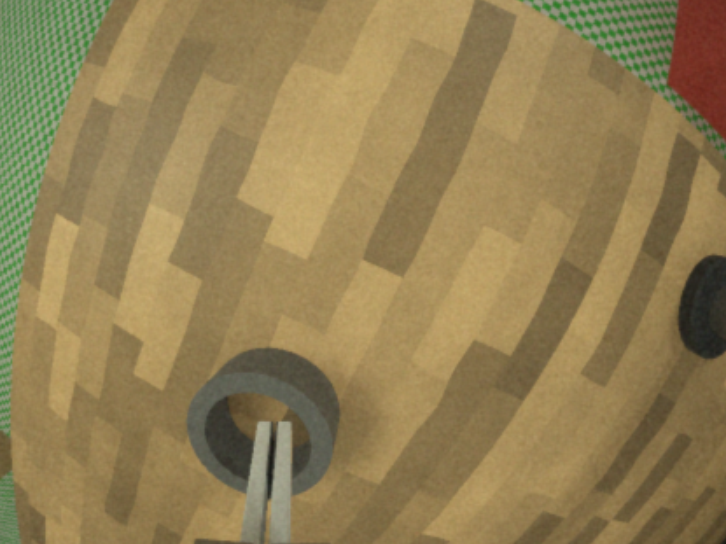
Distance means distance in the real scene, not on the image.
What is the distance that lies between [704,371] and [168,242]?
493 millimetres

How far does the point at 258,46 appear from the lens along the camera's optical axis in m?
0.244

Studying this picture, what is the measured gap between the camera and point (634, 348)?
0.880 feet

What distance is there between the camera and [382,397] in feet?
0.919

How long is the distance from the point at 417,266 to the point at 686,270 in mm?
243

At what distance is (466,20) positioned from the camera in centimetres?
23.7

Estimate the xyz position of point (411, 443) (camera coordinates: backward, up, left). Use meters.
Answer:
(-0.285, -0.133, -0.041)

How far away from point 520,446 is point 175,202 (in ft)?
1.098

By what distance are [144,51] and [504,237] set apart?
1.024ft

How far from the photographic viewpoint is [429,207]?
259 mm

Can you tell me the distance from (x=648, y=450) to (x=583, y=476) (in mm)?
76

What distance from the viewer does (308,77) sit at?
247 mm

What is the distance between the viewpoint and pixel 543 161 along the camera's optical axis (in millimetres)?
251

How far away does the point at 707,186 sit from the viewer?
0.245 m

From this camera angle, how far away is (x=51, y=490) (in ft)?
1.057

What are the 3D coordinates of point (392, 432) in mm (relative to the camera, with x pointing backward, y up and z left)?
(-285, -124, -25)

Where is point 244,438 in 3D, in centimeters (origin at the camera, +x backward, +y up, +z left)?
(-28.6, -13.5, 9.3)
